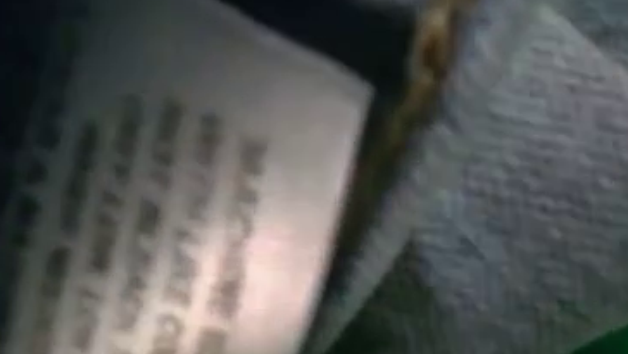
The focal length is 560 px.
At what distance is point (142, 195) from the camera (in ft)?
0.203

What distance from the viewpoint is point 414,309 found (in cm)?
6.1

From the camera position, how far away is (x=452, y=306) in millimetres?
61

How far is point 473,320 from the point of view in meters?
0.061

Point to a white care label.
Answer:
(173, 275)
